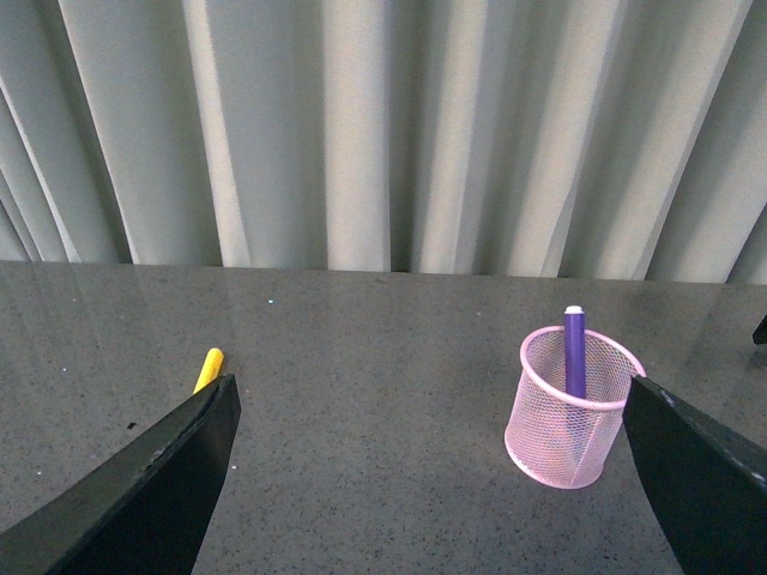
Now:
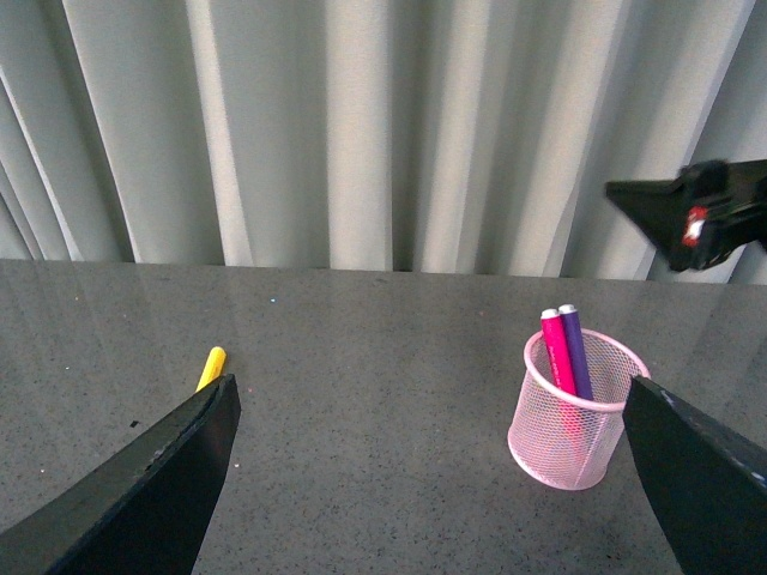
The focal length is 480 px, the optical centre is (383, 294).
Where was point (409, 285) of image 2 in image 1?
[407, 286]
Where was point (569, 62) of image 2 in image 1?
[566, 63]
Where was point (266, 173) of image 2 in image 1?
[264, 174]
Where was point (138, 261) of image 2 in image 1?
[136, 263]
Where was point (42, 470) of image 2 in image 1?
[39, 472]
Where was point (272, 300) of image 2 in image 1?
[270, 301]
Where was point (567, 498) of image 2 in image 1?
[564, 498]
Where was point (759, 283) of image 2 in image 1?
[757, 282]
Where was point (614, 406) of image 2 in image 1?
[610, 405]
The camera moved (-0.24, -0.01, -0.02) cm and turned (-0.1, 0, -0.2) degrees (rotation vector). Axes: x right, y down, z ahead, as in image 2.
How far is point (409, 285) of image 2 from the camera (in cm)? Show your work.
Same point in image 1: (407, 286)
Lens distortion: small
With the camera's turn undone = (407, 286) rotated by (0.1, 0, 0.2) degrees = (407, 285)
Shift in x = 407 - 409 = -2 px, too small to triangulate
Depth ≈ 63.4 cm
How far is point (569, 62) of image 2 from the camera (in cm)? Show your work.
Same point in image 1: (566, 63)
Lens distortion: small
With the camera's turn undone = (566, 63) rotated by (0.1, 0, 0.2) degrees = (567, 63)
Shift in x = 567 - 569 = -2 px, too small to triangulate
Depth ≈ 52.2 cm
